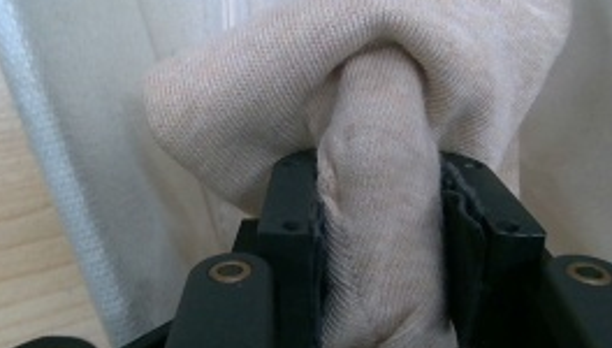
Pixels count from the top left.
> how far apart the point at (525, 131) and the point at (239, 96)
Answer in cm.
7.2 centimetres
> Kindly provide the distance between the point at (226, 337) and the point at (406, 133). Answer in cm.
5.1 centimetres
> So is the point at (525, 131) further from the camera than 8 centimetres, would you say?
Yes
> How much distance separates the camera from the point at (226, 337) in cm?
6.0 centimetres
> what is distance of the point at (406, 133) to the camera
Answer in cm.
9.4 centimetres
> Please report the distance between the lens and the point at (135, 8). Answer in cm.
14.4 centimetres
> The point at (221, 179) is how far from the camera in cm?
11.2 centimetres
> Estimate the camera's range to the point at (552, 33). Answer in cm.
9.9 centimetres
